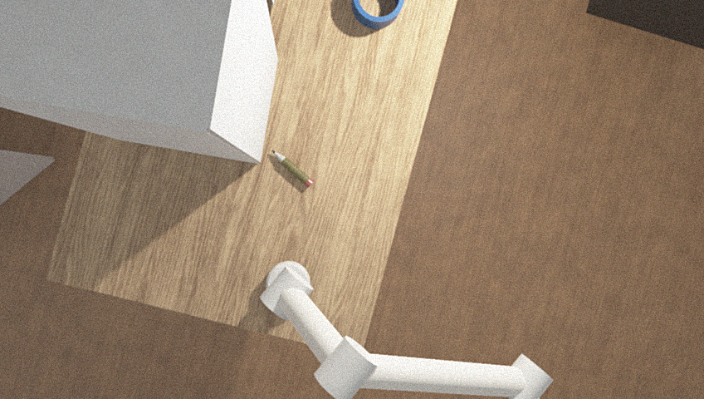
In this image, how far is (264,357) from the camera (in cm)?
202.8

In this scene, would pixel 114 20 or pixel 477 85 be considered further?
pixel 477 85

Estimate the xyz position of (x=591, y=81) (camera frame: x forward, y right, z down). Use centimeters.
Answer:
(211.0, 86.3, -42.6)

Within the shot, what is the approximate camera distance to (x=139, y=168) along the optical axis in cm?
108.7

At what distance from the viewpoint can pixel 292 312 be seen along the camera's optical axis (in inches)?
36.22

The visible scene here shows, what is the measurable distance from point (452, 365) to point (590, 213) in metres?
1.444

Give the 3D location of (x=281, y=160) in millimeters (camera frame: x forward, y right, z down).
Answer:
(1095, -133, -72)

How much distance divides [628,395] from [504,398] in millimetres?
463

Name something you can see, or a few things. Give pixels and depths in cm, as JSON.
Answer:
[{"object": "marker", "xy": [294, 169], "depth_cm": 109.4}]

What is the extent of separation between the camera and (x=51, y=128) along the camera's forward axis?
196.0 cm

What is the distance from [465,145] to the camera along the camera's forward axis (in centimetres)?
207.6

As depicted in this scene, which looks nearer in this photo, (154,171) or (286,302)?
(286,302)

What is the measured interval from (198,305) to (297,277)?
238 mm

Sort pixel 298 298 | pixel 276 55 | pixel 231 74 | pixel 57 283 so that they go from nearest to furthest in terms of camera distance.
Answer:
pixel 231 74 → pixel 298 298 → pixel 276 55 → pixel 57 283

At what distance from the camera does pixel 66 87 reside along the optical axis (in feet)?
1.653

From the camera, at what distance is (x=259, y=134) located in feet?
3.241

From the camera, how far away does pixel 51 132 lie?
1960 mm

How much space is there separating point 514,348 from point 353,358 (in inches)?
57.95
